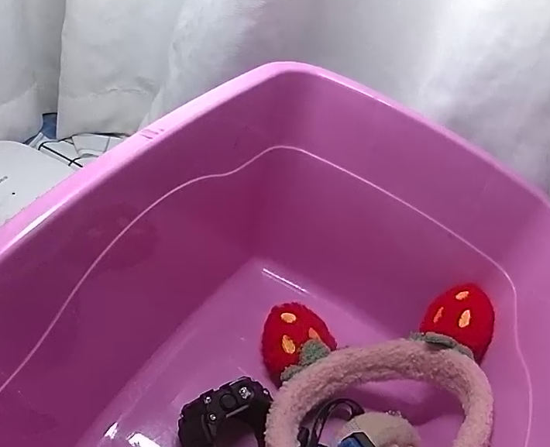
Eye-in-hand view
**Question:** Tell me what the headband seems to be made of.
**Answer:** It seems to be made of soft, fuzzy plush fabric.

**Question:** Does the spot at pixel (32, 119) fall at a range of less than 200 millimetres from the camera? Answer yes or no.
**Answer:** No

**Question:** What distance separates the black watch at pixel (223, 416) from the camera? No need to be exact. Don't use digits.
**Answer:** Two hundred sixty-six millimetres

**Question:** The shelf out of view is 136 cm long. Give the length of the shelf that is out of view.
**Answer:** The shelf is 136 cm long.

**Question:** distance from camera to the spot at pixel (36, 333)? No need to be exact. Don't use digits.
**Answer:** One hundred eighty-five millimetres

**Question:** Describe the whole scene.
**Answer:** A pink plastic tub holds a fuzzy pink headband with two red strawberry decorations, a black watch and some other partly visible items. White curtain-like fabric hangs behind the tub, and part of a white surface shows at the left.

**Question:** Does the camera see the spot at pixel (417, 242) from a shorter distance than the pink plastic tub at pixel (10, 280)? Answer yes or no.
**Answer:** No

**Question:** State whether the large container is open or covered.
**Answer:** It is open at the top, with no lid on it.

